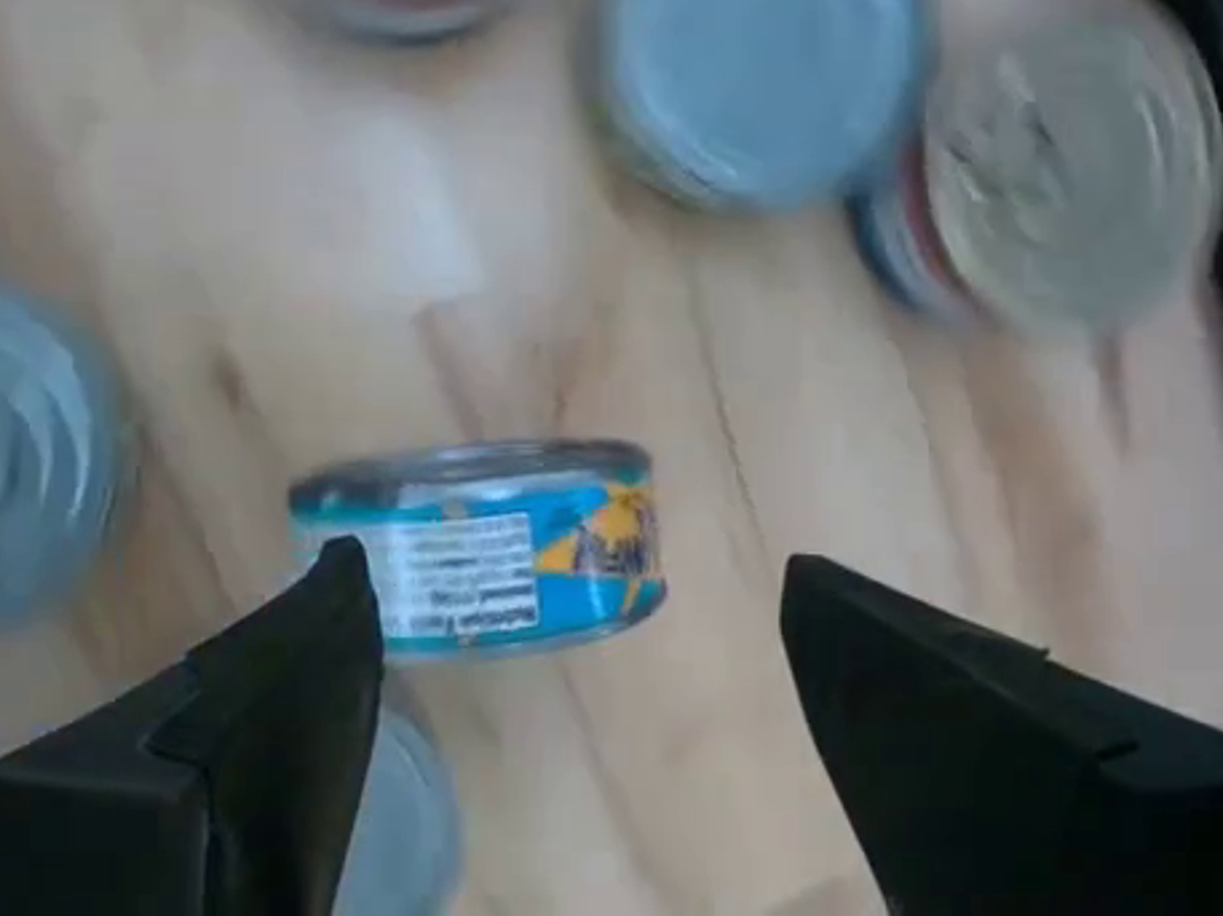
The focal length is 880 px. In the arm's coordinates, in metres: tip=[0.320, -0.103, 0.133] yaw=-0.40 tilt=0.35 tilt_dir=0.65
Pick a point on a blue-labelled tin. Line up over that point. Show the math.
Blue-labelled tin: pixel (480, 587)
Going straight down, the gripper lands at: (527, 529)
Offset right in the picture ≈ -0.009 m
Offset up in the picture ≈ -0.010 m
Picture right, in the arm's axes = (cos(yaw), sin(yaw)) = (cos(-0.40), sin(-0.40)) = (0.921, -0.389)
Picture up, in the arm's axes = (-sin(yaw), cos(yaw)) = (0.389, 0.921)
Move = offset right · picture right + offset up · picture up = -0.009 · (0.921, -0.389) + (-0.010) · (0.389, 0.921) = (-0.012, -0.006) m
Goal = tip + move = (0.320, -0.103) + (-0.012, -0.006) = (0.308, -0.109) m
Length of the move = √((-0.012)² + (-0.006)²) = 0.013 m
Lined up before moving (within 0.02 m)? 0.013 < 0.02, so yes
